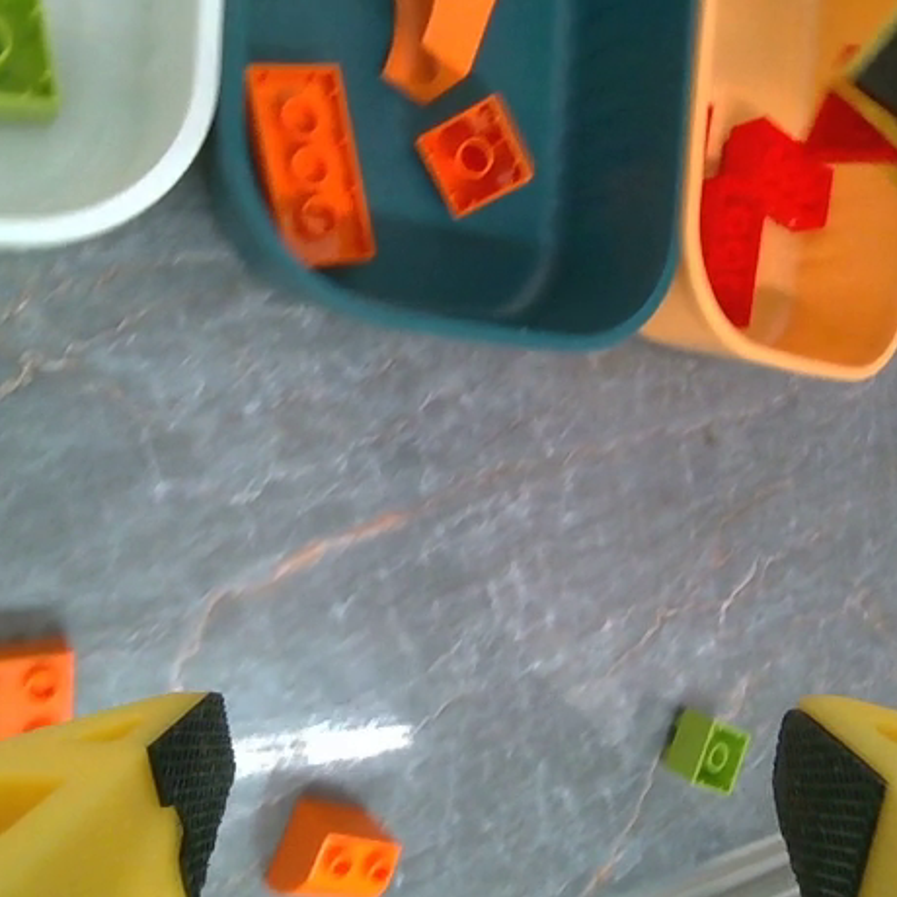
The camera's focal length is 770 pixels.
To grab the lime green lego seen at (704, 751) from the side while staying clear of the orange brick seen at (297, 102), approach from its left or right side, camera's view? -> right
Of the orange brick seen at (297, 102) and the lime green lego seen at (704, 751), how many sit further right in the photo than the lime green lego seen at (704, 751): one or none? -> none
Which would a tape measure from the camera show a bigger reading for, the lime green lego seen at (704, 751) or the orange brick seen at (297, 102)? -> the lime green lego
